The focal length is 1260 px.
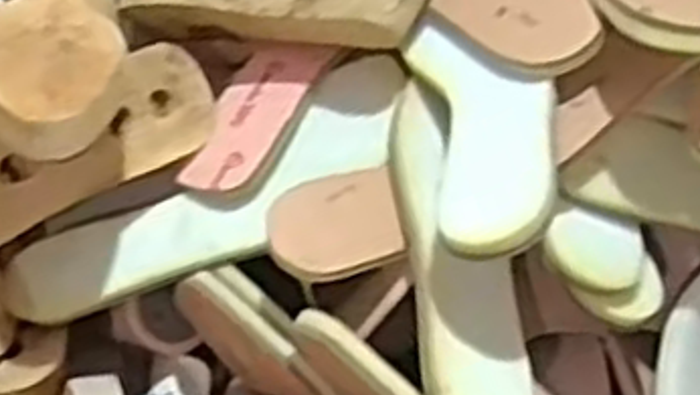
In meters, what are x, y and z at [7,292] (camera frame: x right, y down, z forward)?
(-0.181, 0.050, 0.654)

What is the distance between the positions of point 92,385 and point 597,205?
26.7 cm

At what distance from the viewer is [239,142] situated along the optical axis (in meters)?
0.67

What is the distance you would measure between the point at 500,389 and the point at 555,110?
0.14 meters

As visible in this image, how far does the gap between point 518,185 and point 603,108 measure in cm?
7.4

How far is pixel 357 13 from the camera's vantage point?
643 mm

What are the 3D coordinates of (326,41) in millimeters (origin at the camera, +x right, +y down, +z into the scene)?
(-13, -82, 667)

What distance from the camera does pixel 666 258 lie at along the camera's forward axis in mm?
674

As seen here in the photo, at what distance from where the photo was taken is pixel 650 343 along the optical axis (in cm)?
66.7

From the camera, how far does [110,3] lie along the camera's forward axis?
2.405ft

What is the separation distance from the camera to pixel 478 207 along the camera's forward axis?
55.4 cm

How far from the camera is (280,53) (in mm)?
704

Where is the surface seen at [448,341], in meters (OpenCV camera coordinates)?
(0.042, 0.063, 0.551)

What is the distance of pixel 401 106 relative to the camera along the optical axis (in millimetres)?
650

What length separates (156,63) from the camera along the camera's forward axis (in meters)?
0.68

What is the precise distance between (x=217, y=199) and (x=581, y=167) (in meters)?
0.19
